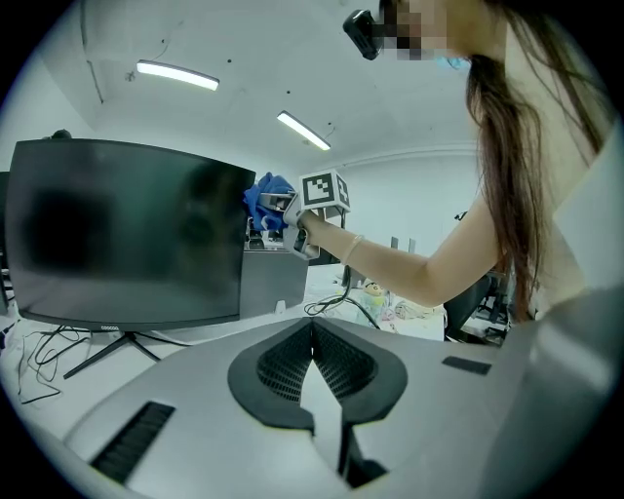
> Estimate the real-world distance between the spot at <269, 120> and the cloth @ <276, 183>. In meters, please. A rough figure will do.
3.2
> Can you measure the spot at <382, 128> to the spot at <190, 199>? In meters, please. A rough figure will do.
3.4
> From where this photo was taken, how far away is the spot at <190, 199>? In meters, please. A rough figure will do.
0.2
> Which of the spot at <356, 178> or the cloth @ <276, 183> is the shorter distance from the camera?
cloth @ <276, 183>
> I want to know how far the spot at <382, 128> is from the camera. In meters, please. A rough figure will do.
2.2
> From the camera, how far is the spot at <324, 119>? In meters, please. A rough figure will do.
2.3
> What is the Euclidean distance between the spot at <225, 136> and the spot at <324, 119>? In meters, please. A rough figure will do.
2.0
